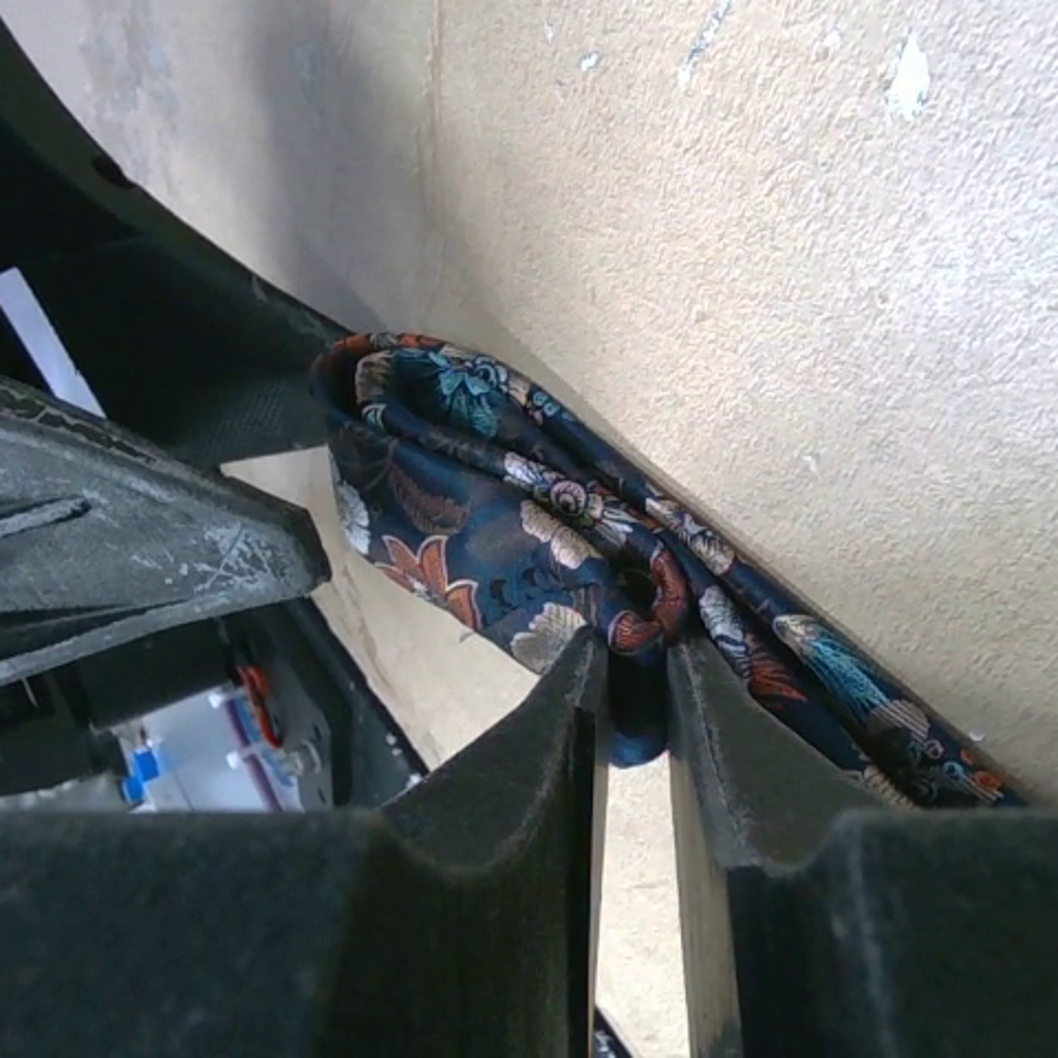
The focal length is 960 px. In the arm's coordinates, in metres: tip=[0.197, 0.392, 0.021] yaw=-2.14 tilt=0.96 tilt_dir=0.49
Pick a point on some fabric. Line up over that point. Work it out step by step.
Fabric: at (505, 516)
Where the gripper would land: (694, 618)
Gap right in the picture ≈ -0.023 m
Gap up in the picture ≈ 0.016 m
Picture right, in the arm's axes = (cos(yaw), sin(yaw)) = (cos(-2.14), sin(-2.14)) = (-0.539, -0.842)
Picture up, in the arm's axes = (-sin(yaw), cos(yaw)) = (0.842, -0.539)
Move = gap right × picture right + gap up × picture up = -0.023 × (-0.539, -0.842) + 0.016 × (0.842, -0.539) = (0.026, 0.011) m
Target = tip + move = (0.197, 0.392) + (0.026, 0.011) = (0.223, 0.403) m
Distance to move = √(0.026² + 0.011²) = 0.028 m
Lined up already (within 0.02 m)? 0.028 ≥ 0.02, so no
